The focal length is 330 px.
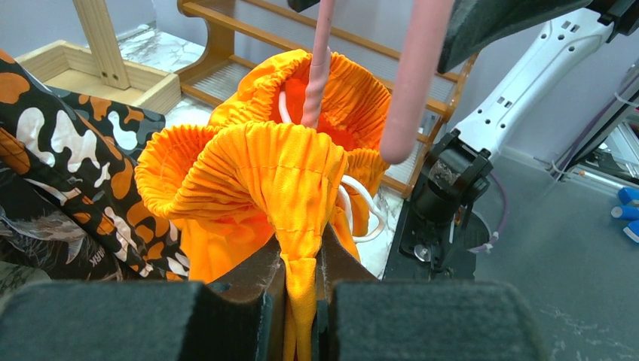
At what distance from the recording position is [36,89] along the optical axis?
0.211 metres

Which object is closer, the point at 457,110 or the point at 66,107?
the point at 66,107

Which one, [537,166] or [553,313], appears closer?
[553,313]

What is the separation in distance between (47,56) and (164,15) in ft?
1.127

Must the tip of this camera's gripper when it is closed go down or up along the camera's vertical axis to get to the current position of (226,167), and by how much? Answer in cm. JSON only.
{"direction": "up", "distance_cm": 2.5}

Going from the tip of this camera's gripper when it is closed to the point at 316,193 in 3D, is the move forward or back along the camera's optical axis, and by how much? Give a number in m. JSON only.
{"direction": "back", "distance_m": 0.049}

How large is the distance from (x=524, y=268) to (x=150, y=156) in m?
0.534

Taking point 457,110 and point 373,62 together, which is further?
point 457,110

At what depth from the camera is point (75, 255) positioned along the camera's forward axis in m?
0.247

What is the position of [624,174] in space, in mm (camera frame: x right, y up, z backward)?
(698, 23, -746)

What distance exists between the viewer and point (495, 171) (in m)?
0.663

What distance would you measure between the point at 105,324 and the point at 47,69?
2.471ft

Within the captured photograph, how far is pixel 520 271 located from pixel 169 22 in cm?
95.0

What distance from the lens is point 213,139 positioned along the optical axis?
11.1 centimetres

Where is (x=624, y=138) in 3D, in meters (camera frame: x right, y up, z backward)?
(0.823, 0.126, -0.881)

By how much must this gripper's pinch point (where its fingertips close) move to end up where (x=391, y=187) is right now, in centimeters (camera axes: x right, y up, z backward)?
(12.4, 1.3, -40.4)

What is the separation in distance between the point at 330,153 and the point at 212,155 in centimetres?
4.2

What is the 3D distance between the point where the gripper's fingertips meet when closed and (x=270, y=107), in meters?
0.060

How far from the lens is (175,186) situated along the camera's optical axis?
0.176 metres

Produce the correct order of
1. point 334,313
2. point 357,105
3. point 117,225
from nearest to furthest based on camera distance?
1. point 334,313
2. point 357,105
3. point 117,225

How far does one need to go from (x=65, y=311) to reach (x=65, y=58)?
0.771 meters

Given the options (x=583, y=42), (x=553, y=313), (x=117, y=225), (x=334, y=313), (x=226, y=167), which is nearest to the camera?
(x=334, y=313)

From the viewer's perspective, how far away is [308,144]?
0.099 meters

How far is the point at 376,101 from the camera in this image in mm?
190

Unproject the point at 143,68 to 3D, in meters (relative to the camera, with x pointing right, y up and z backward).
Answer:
(-0.326, 0.211, -0.588)

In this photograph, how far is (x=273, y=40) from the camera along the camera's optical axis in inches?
20.55

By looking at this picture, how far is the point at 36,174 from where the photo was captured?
0.213 metres
